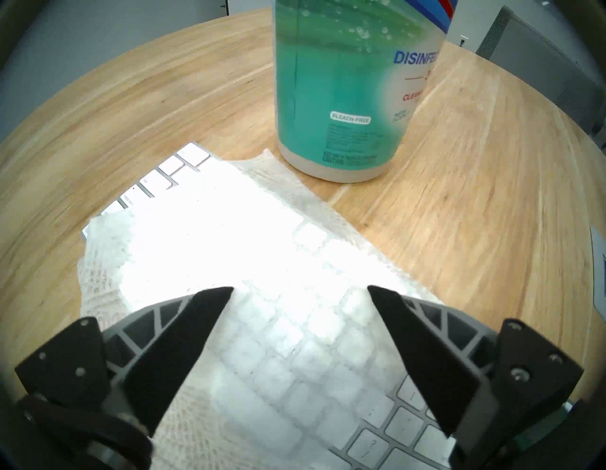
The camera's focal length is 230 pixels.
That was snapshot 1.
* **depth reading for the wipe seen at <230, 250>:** 13.9 centimetres
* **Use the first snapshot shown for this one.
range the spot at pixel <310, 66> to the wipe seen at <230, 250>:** 11.3 centimetres
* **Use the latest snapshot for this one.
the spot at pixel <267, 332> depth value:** 11.7 centimetres
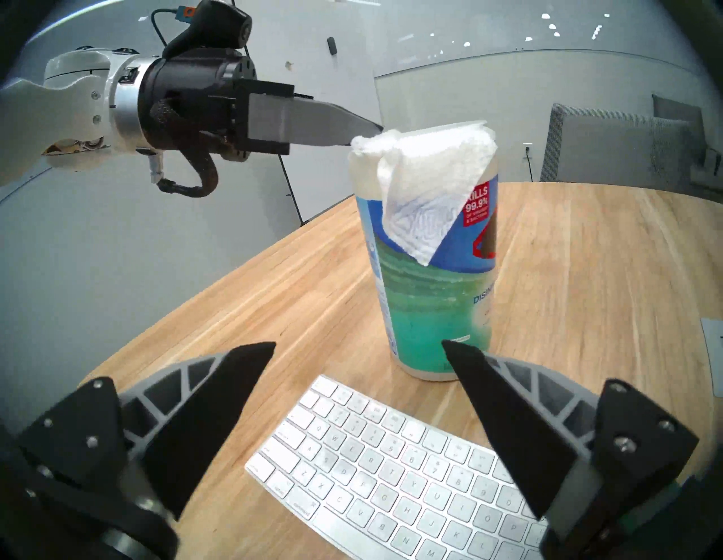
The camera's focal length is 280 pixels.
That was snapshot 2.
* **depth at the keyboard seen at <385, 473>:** 19.4 centimetres
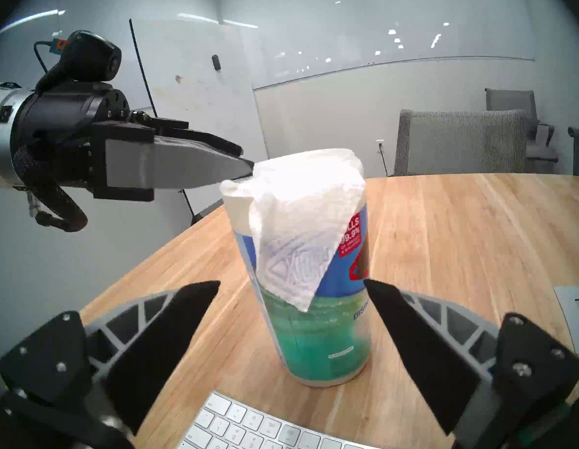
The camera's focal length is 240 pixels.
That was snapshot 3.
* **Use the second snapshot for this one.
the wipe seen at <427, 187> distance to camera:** 14.8 centimetres
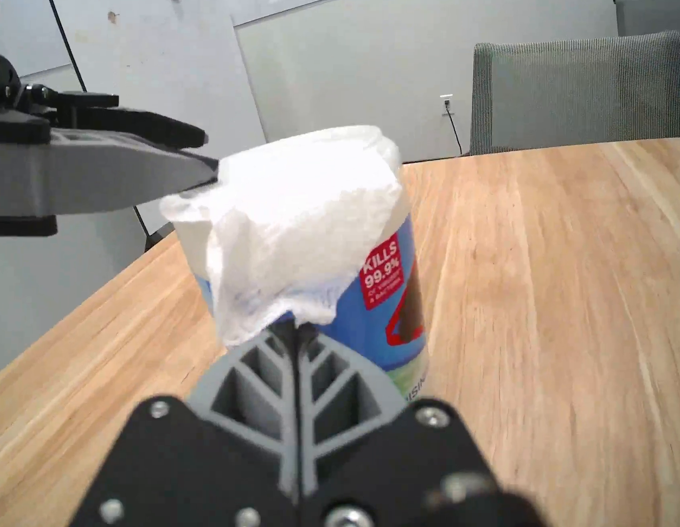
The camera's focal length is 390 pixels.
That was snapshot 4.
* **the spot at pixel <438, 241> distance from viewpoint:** 49.9 centimetres
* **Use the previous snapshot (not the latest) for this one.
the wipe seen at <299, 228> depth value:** 12.7 centimetres
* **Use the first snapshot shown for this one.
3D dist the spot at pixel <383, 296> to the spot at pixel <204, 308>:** 7.8 centimetres
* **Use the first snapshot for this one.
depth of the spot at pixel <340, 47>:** 10.1 centimetres
